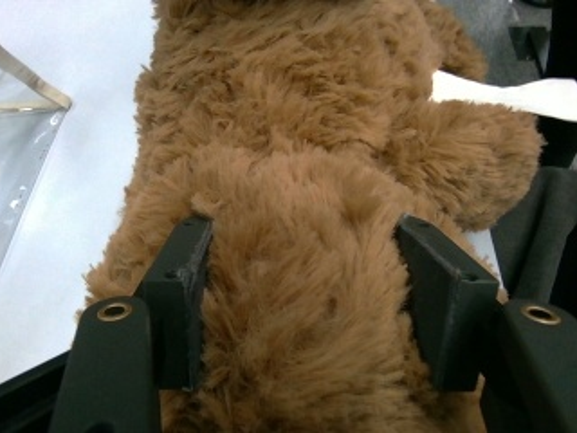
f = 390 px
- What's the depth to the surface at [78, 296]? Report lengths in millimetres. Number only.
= 214
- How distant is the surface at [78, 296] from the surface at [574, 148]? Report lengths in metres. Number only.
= 0.554
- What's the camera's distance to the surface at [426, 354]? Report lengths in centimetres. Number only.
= 8.2
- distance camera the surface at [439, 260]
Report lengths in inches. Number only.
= 3.2
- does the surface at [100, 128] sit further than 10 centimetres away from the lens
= yes
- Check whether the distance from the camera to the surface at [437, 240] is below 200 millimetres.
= yes
